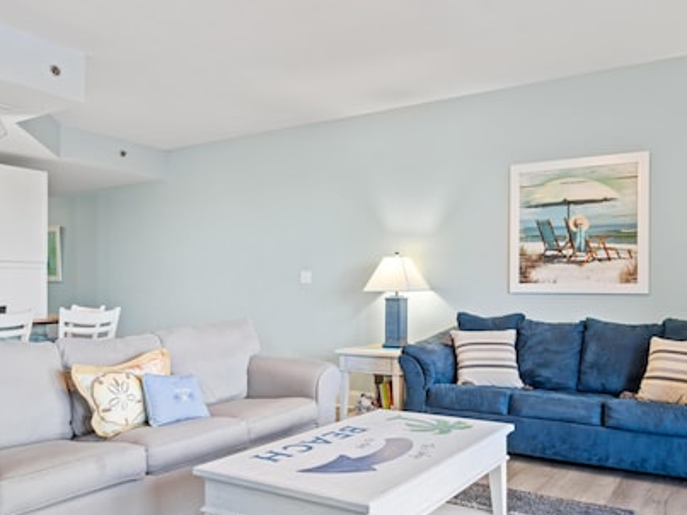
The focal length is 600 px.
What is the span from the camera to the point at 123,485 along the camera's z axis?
7.47 ft

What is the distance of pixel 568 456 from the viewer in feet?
10.7

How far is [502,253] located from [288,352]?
2230 mm

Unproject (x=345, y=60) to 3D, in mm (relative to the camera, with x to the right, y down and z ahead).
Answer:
(19, -1272, 3903)

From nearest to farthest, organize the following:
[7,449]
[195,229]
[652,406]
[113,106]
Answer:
1. [7,449]
2. [652,406]
3. [113,106]
4. [195,229]

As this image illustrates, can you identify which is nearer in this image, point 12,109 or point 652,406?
point 652,406

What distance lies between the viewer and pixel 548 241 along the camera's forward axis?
4168 millimetres

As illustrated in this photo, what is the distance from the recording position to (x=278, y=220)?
18.5 feet

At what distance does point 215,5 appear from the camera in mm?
3199

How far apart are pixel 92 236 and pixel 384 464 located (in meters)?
6.25

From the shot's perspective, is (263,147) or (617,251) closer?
(617,251)

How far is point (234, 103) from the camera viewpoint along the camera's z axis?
4897mm

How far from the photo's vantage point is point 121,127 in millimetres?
5666

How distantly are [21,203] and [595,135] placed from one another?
196 inches

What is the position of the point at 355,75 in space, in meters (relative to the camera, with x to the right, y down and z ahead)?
(0.09, -1.26, 4.19)

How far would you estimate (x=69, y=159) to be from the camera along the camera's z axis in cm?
571

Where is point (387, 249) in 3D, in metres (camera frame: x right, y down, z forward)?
(0.38, -0.06, 4.98)

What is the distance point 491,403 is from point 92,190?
18.3 ft

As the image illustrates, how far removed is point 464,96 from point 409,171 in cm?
72

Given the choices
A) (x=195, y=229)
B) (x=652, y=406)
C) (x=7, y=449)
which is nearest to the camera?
(x=7, y=449)

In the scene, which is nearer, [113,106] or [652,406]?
[652,406]

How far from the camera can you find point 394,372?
13.3 ft

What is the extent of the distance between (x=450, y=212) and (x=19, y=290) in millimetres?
3990
